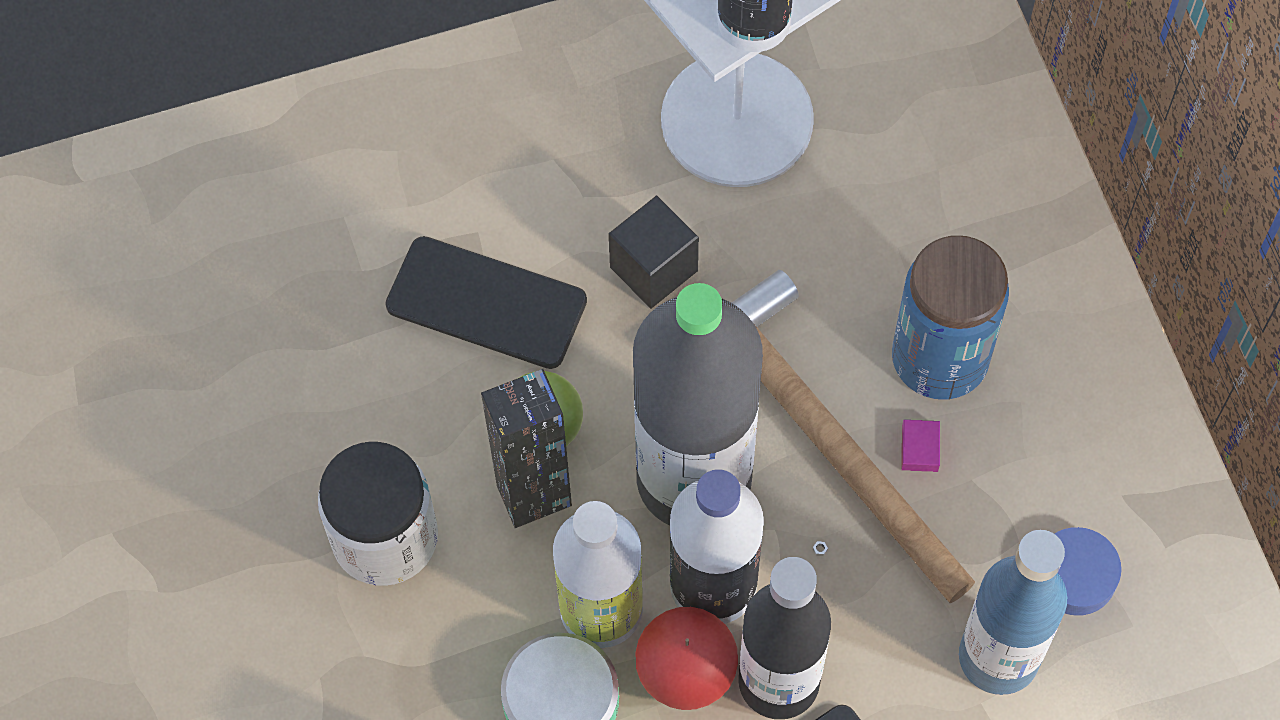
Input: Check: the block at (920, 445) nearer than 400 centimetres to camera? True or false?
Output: True.
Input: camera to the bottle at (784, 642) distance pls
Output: 172 centimetres.
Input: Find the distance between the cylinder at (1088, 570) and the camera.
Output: 189 centimetres.
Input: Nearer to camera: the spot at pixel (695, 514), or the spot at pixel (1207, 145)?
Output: The spot at pixel (695, 514).
